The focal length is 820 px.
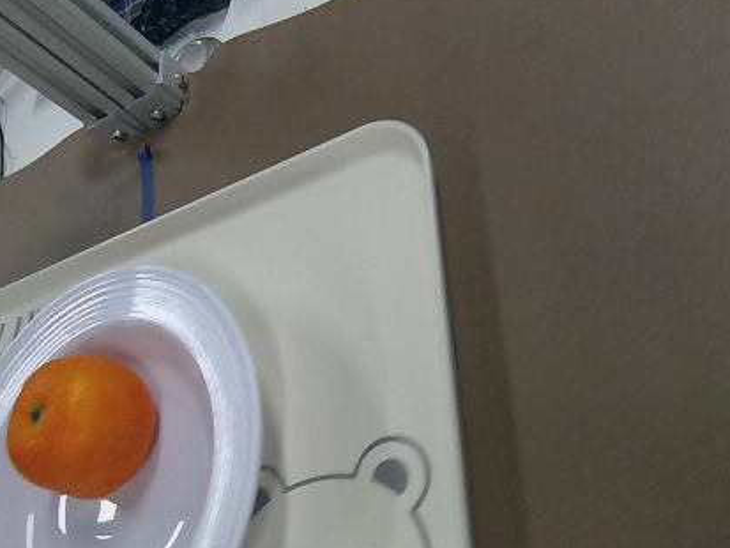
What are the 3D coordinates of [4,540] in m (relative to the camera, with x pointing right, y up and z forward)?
(-0.206, -0.152, 0.446)

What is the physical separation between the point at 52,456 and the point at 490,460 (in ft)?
0.673

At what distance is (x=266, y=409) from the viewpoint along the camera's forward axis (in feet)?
1.273

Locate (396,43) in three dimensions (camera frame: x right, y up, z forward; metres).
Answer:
(0.016, 0.121, 0.440)

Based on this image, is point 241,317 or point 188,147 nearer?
point 241,317

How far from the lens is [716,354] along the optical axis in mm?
294

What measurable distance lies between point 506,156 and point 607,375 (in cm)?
11.4

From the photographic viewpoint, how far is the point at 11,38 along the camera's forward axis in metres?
0.453

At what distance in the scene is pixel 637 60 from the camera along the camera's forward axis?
1.176 ft

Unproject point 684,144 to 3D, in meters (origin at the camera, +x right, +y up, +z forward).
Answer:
(0.124, 0.050, 0.332)

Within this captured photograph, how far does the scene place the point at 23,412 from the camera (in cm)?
38.8

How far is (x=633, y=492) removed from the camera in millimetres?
289

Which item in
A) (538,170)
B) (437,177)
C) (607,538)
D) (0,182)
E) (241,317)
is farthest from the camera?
(0,182)

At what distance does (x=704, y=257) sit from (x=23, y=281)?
1.319 feet

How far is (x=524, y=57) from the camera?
15.41 inches

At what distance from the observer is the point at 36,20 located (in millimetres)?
450

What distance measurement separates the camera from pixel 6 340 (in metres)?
0.523

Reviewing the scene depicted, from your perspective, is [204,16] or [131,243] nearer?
[131,243]

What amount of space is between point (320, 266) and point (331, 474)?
106mm

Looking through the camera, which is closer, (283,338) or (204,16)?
(283,338)

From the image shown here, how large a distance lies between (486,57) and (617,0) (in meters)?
0.061

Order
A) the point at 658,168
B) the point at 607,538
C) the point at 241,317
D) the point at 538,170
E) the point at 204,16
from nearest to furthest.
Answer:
1. the point at 607,538
2. the point at 658,168
3. the point at 538,170
4. the point at 241,317
5. the point at 204,16

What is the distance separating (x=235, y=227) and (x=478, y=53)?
15.5 centimetres
